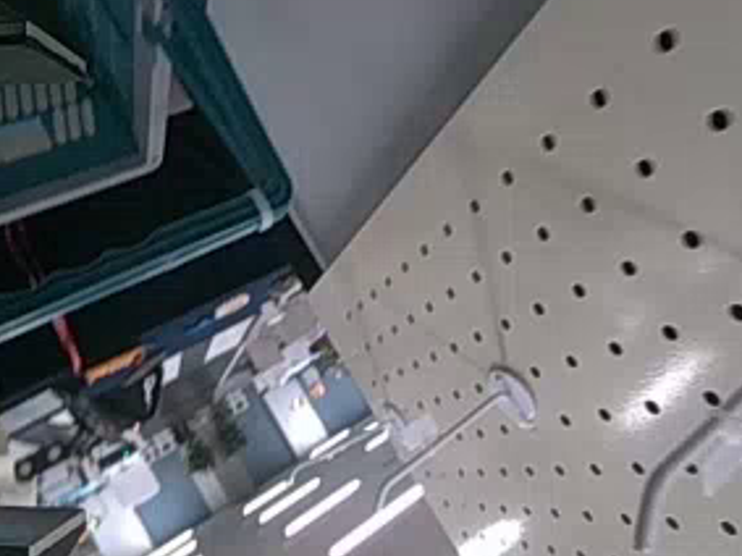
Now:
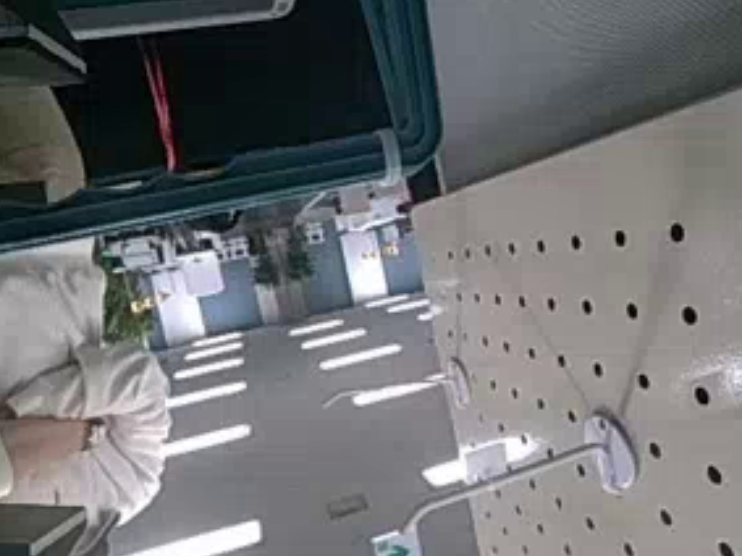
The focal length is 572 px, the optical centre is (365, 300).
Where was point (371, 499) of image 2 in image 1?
out of view
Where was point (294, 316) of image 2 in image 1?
[242, 492]
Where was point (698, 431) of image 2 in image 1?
[548, 335]
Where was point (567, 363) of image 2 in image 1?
[458, 346]
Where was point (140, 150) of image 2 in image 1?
[41, 362]
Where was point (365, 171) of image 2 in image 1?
[245, 219]
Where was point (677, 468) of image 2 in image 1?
[552, 374]
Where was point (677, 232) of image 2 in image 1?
[475, 205]
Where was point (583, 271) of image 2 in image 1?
[437, 268]
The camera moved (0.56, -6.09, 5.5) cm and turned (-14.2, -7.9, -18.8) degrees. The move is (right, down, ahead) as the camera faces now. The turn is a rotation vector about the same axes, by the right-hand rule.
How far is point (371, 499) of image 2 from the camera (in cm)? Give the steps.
Same point in image 1: out of view, so can't triangulate
Depth: about 327.7 cm
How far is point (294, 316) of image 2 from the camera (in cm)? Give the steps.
Same point in image 1: (242, 492)
Lens distortion: small
With the camera's turn undone = (242, 492) rotated by (14.2, 7.9, 18.8) degrees = (296, 310)
Shift in y = 310 - 316 = -6 px, too small to triangulate
Depth: about 648.1 cm
